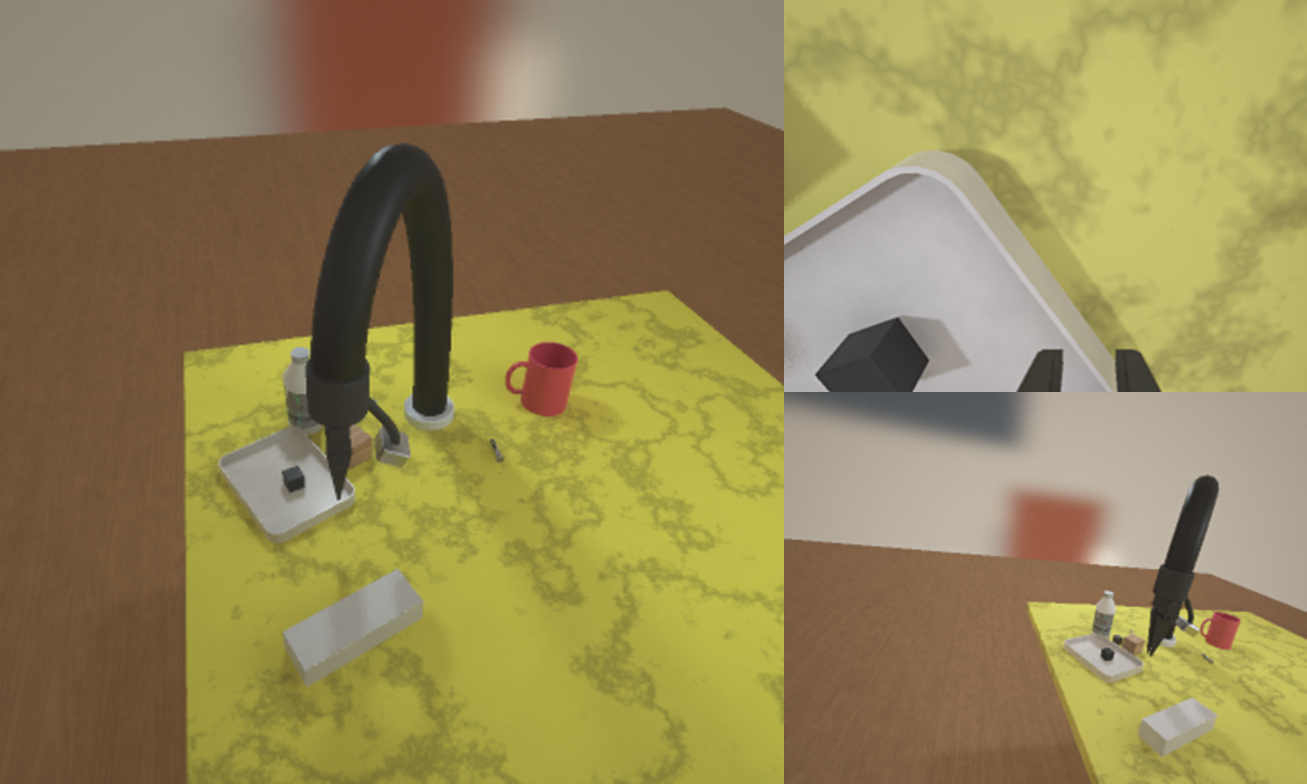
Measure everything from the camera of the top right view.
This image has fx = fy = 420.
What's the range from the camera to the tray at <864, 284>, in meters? about 0.190 meters
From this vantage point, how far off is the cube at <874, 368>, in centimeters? about 17.1 centimeters
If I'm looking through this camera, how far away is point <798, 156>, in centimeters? about 17.5 centimeters
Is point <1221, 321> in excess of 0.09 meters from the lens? yes
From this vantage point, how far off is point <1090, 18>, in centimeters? about 14.1 centimeters
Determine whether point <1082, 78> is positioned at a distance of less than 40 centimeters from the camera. yes
